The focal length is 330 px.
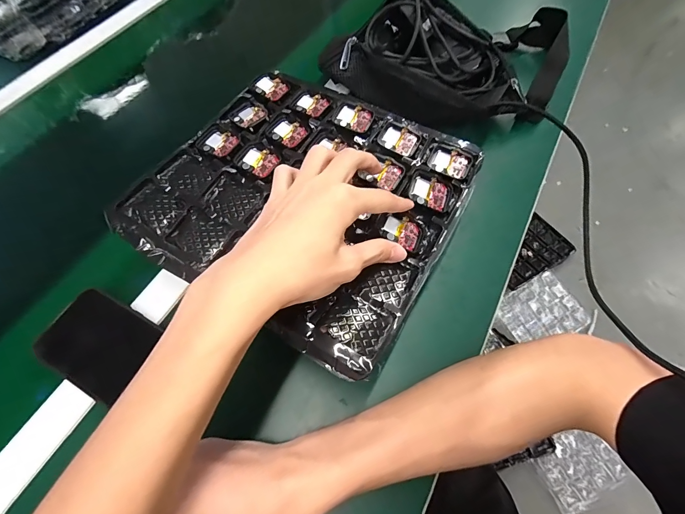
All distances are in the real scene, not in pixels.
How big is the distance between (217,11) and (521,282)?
3.779 ft

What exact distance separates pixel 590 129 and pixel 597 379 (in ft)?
4.626

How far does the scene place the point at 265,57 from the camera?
5.042ft

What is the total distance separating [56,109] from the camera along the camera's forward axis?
608mm

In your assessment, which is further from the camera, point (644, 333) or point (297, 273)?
point (644, 333)

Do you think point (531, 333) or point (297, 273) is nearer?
point (297, 273)

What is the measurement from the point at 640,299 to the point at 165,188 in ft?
4.468

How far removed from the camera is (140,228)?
30.1cm

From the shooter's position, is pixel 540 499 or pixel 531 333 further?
pixel 531 333

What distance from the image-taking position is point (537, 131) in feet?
1.513

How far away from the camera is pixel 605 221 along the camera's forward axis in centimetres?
131.3

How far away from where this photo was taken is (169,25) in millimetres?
738

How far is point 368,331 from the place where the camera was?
10.42 inches

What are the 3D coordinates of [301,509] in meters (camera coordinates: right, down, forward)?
(-0.028, 0.173, 0.225)

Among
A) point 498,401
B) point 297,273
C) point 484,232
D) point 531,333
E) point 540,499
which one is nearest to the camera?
point 297,273

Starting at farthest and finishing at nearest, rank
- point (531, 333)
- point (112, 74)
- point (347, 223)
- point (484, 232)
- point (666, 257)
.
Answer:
point (666, 257) > point (531, 333) > point (112, 74) > point (484, 232) > point (347, 223)

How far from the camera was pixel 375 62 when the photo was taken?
0.418m

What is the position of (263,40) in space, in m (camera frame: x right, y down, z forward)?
(-0.361, -0.990, 1.494)

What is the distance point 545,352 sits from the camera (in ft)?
0.923

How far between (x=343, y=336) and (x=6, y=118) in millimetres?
726

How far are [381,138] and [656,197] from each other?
135.6 cm

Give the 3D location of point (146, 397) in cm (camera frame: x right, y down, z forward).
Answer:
(-10.0, 7.1, 16.7)

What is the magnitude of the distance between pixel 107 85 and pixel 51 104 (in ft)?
0.391
